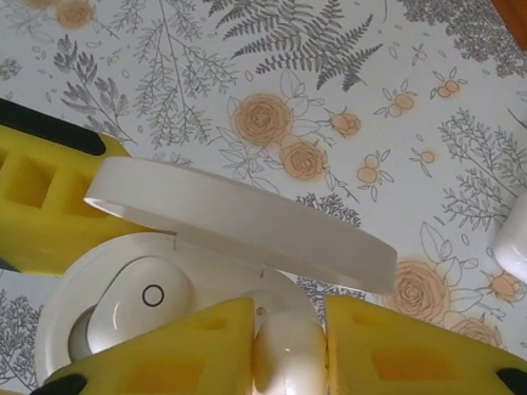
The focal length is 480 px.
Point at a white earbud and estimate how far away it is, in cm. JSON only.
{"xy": [148, 294], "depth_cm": 8.8}
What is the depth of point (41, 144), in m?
0.104
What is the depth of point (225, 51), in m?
0.352
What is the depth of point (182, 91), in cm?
33.9
